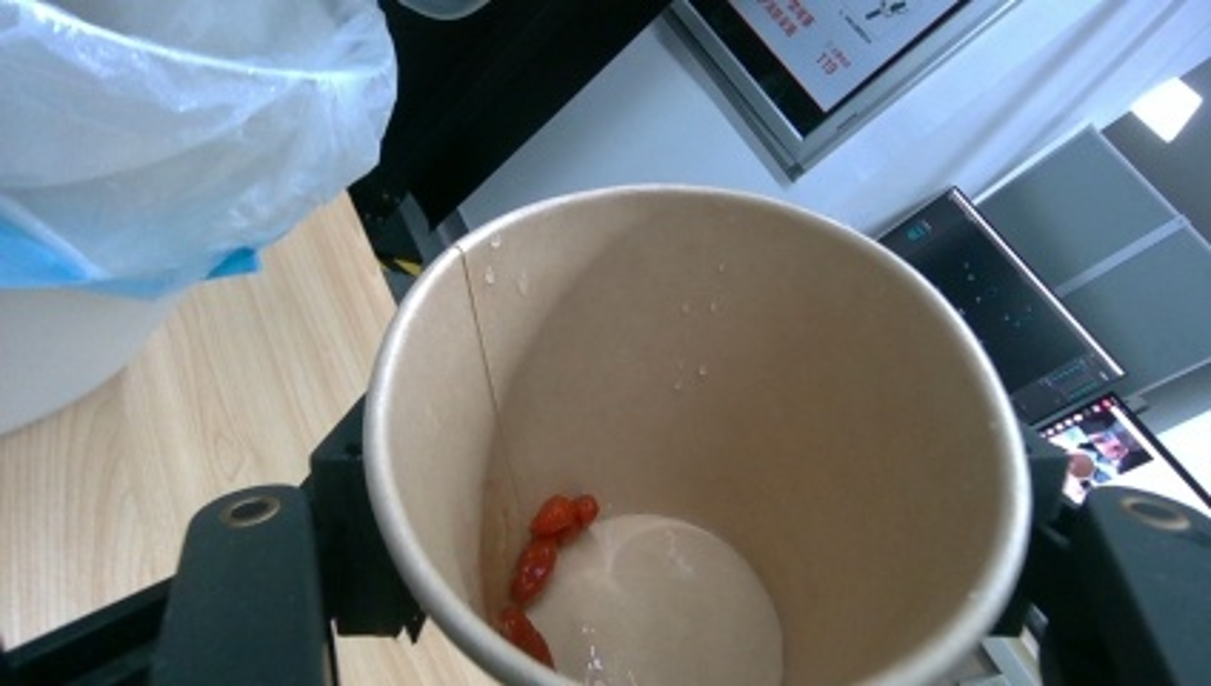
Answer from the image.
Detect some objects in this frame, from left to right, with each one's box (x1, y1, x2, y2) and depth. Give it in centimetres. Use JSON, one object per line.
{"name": "clear plastic bag", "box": [0, 0, 397, 297], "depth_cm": 16.2}
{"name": "red dried berry", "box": [511, 537, 557, 606], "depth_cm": 13.8}
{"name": "red dried berry", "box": [528, 494, 577, 537], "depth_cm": 14.1}
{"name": "red dried berry", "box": [574, 494, 600, 526], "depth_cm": 14.5}
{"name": "framed display screen", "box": [671, 0, 1014, 177], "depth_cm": 137.0}
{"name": "black computer monitor", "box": [880, 189, 1122, 426], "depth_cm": 145.6}
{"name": "black computer monitor", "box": [1040, 392, 1211, 506], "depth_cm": 136.7}

